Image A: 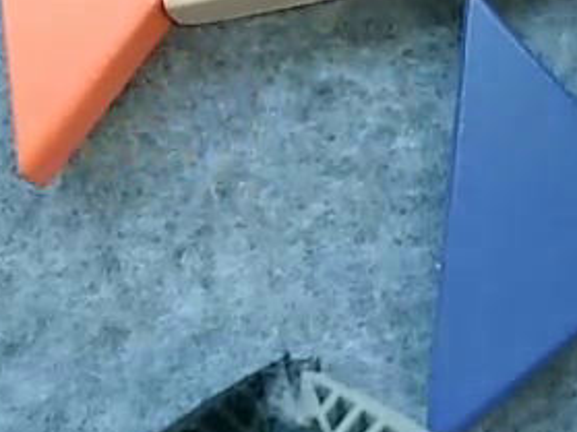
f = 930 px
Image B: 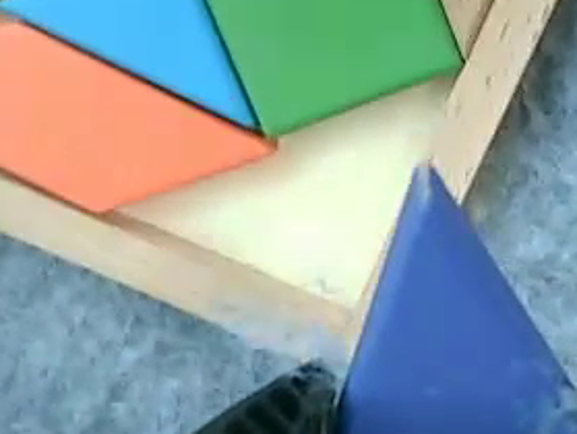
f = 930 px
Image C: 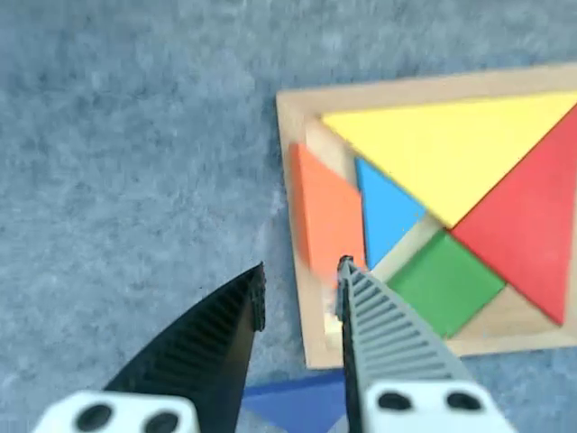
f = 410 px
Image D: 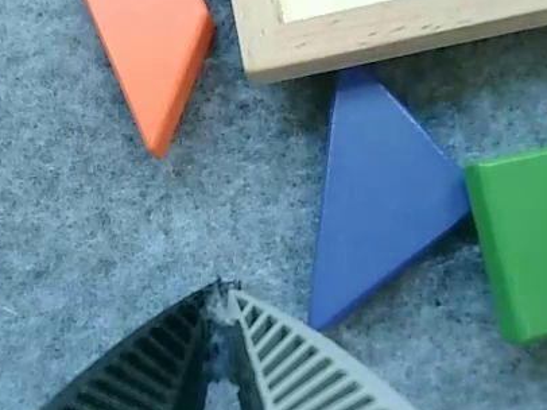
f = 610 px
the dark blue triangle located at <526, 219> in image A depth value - 12.4 cm
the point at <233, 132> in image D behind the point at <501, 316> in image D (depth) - 2.9 cm
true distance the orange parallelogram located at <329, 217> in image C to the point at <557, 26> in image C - 11.6 cm
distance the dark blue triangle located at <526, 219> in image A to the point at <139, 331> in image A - 6.2 cm
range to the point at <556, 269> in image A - 12.2 cm
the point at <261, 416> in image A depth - 11.7 cm
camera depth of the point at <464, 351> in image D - 12.9 cm
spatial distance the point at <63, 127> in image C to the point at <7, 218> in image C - 4.6 cm
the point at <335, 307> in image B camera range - 17.2 cm
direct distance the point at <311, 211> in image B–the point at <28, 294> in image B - 6.2 cm
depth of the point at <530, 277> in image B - 16.8 cm
